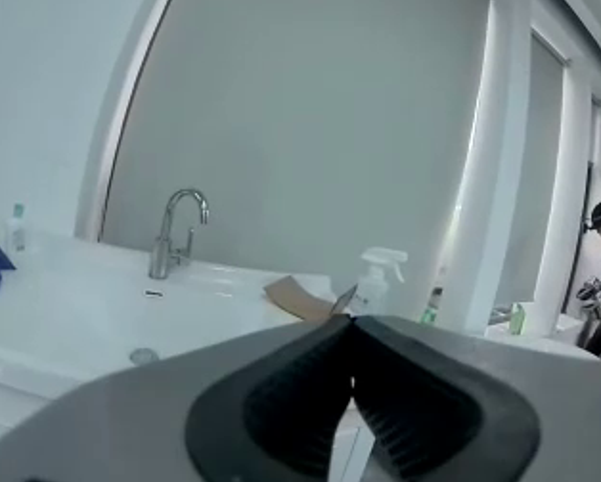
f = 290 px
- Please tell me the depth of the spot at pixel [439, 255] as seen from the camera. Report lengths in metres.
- 1.424 metres.
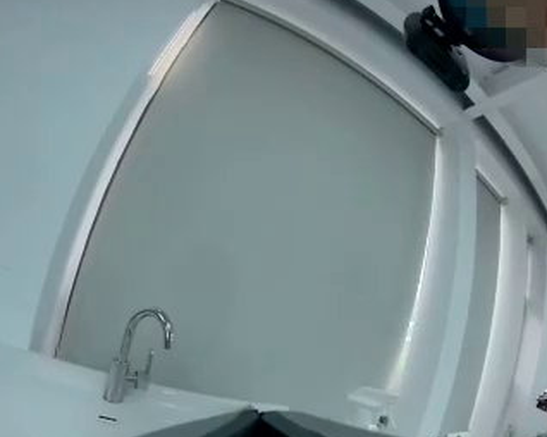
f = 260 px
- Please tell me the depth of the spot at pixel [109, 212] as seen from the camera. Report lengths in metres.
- 0.794 metres.
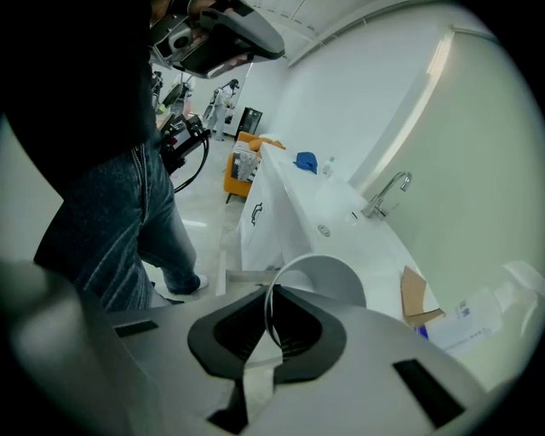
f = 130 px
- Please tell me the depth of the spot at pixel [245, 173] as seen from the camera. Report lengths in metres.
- 1.150 metres.
